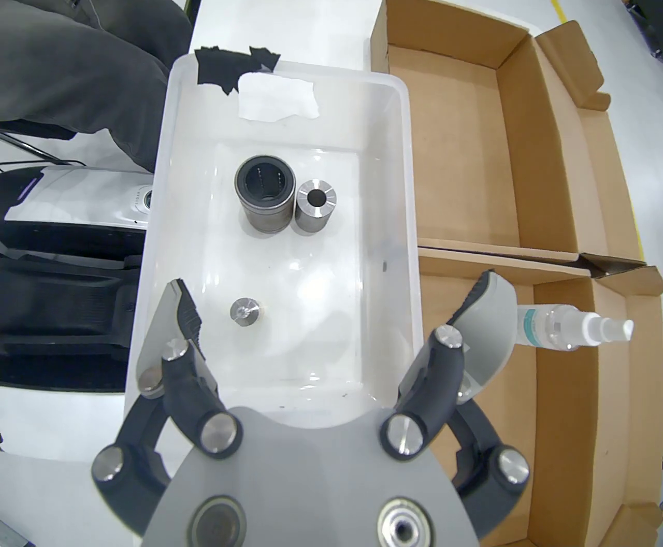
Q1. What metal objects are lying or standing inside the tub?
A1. There is a wide metal cylinder with a dark top, a narrower metal cylinder with a hole in its top, and a small round metal piece.

Q2. I need to know if the spot at pixel (249, 162) is closer than 9.2 cm to the camera.
A2. nope

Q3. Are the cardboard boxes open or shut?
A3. The cardboard boxes are open.

Q4. The spot near (244, 312) or the spot at pixel (285, 282): which one is farther away from the camera?
A4. the spot at pixel (285, 282)

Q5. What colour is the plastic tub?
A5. The plastic tub is white.

